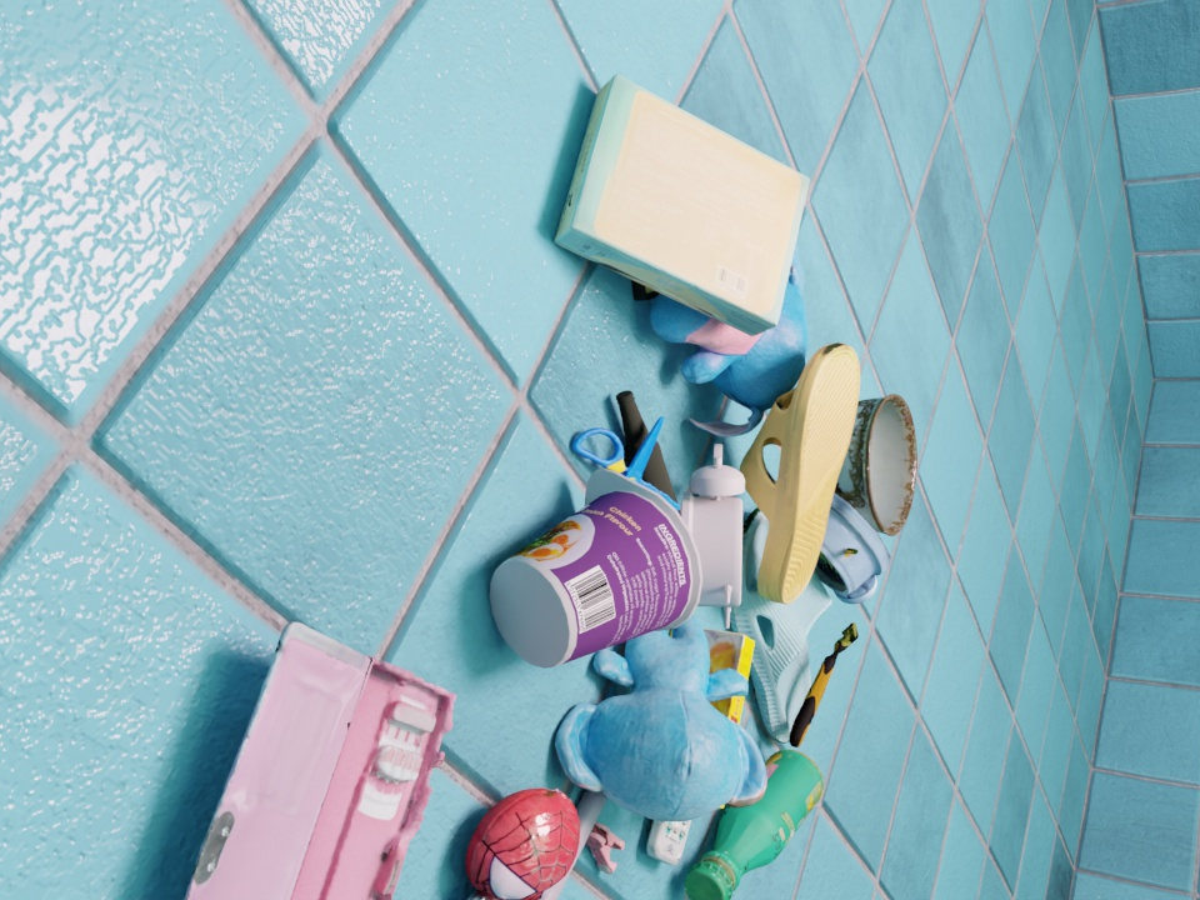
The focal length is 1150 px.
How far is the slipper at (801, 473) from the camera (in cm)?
107.5
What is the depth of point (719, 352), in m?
0.999
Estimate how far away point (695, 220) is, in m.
0.906
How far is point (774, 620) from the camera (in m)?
1.153
